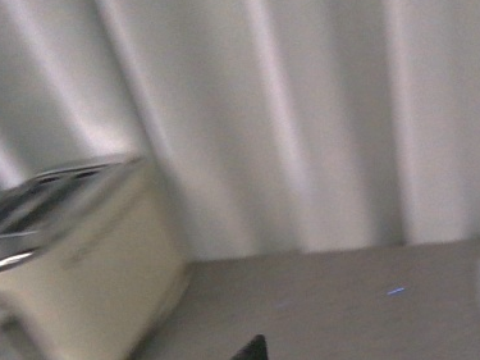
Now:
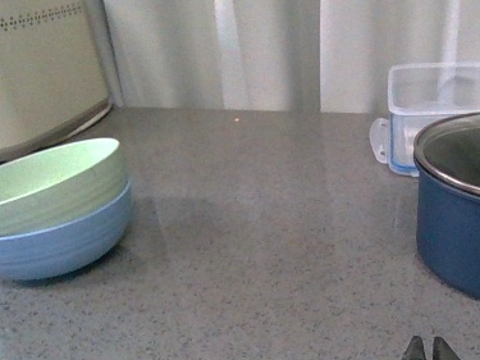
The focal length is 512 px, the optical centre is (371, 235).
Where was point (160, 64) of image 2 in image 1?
[234, 218]
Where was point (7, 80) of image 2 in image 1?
[91, 308]
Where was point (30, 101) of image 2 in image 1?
[115, 315]
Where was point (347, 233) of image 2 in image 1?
out of view
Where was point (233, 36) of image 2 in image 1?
[308, 184]
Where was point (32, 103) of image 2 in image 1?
[118, 315]
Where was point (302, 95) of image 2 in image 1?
[388, 225]
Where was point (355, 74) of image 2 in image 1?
[447, 204]
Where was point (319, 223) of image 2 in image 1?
out of view
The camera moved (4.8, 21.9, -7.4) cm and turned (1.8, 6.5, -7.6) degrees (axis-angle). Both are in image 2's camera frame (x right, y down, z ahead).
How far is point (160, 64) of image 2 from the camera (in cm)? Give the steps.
In image 1: (234, 218)
Lens distortion: small
Corrected for the turn = (234, 218) rotated by (-1.8, -6.5, 7.6) degrees = (172, 211)
Parallax in y = 211 - 64 = 147 px
Pixels from centre = 211 - 235 = -24 px
Depth = (focal length * move down - pixels from centre * move ahead) / parallax = (512 * 21.9 - (-24) * (-7.4)) / 147 = (11212.8 - 177.6) / 147 = 11035.2 / 147 = 75.1 cm
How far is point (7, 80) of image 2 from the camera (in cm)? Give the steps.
In image 1: (91, 308)
Lens distortion: too large to triangulate
Depth ≈ 55.6 cm
